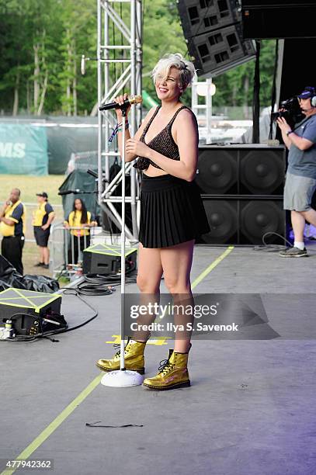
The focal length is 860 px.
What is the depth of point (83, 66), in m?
13.77
